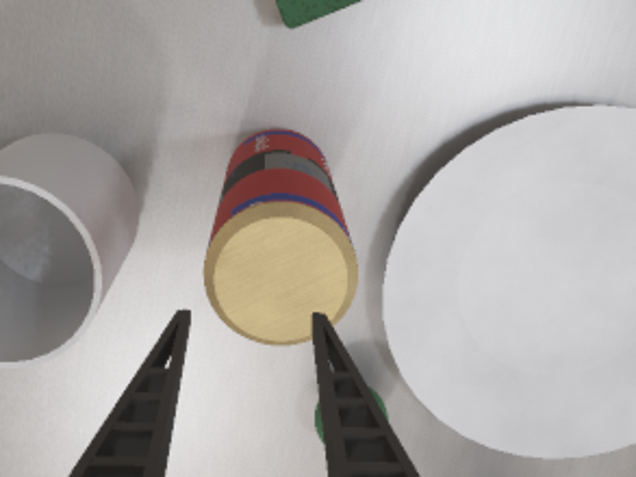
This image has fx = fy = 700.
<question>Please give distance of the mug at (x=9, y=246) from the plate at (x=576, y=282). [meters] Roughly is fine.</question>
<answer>I get 0.30 m.</answer>
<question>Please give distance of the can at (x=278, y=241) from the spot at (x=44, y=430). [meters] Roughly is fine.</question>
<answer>I get 0.25 m.</answer>
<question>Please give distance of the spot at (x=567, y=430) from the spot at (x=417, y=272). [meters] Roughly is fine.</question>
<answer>I get 0.13 m.</answer>
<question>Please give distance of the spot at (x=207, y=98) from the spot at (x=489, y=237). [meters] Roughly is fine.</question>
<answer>I get 0.16 m.</answer>
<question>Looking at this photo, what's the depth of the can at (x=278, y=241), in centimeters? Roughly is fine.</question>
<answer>23 cm or so.</answer>
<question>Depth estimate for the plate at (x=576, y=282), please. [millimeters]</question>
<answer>Estimated at 390 mm.</answer>
